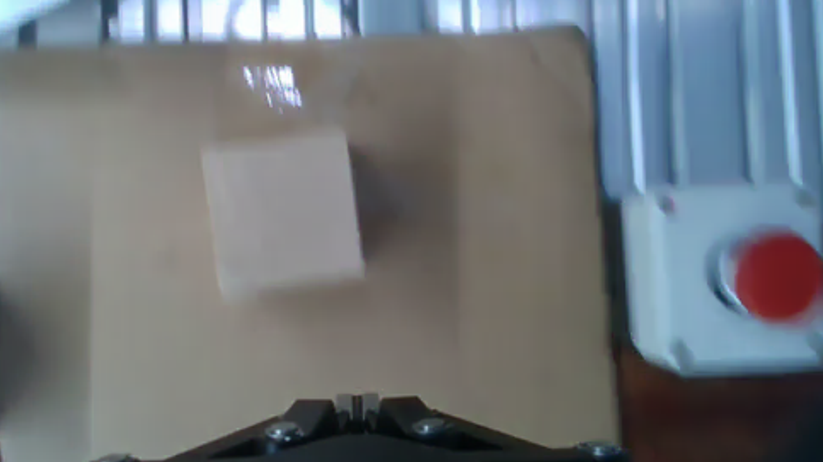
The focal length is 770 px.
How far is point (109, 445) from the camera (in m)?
0.363
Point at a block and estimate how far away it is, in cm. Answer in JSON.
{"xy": [276, 179], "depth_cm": 30.7}
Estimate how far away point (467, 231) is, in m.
0.372
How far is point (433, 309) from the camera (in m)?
0.370
